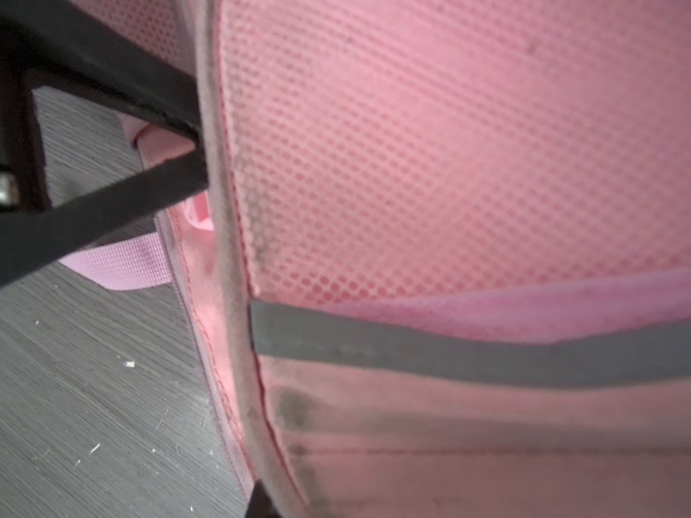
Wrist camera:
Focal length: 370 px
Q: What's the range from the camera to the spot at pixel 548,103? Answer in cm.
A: 7.7cm
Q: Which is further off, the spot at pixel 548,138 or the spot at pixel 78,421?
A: The spot at pixel 78,421
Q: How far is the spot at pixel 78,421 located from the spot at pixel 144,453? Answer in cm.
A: 4.9cm
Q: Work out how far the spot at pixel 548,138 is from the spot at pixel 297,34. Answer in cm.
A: 5.2cm
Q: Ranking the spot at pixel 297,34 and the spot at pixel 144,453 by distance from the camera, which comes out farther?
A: The spot at pixel 144,453
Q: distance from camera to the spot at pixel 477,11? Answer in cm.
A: 7.7cm
